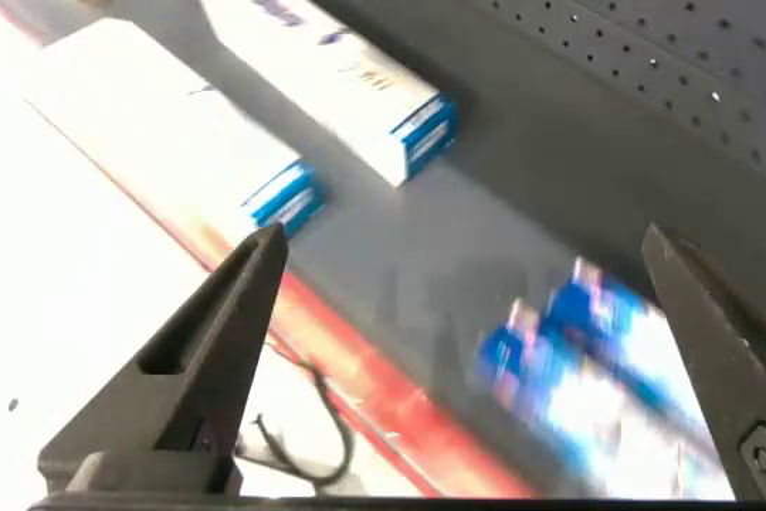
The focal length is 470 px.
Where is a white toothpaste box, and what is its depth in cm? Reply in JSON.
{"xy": [373, 104], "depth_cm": 32.4}
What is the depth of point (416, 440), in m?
0.278
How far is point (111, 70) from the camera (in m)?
0.339
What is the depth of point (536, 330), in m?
0.261
